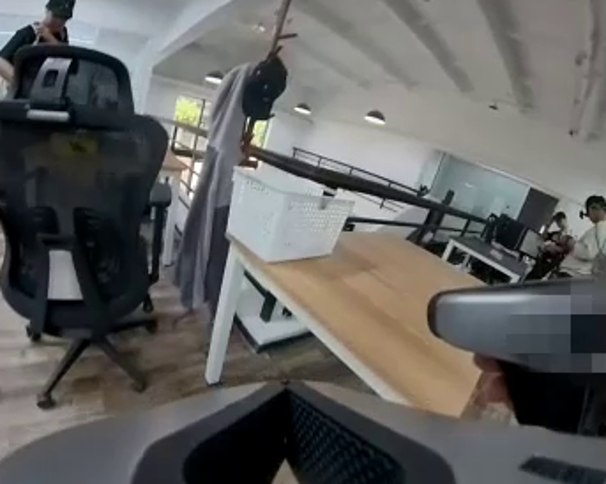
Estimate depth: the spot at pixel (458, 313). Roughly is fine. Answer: Somewhere near 4in.
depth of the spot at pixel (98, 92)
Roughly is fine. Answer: Around 18in.
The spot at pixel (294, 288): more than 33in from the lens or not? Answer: nope
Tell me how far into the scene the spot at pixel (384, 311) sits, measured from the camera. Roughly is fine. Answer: Roughly 27in.
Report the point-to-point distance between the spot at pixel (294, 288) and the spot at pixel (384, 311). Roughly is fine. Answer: Around 10in.
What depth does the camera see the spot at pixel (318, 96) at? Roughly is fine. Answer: The camera is 255in from the spot at pixel (318, 96).
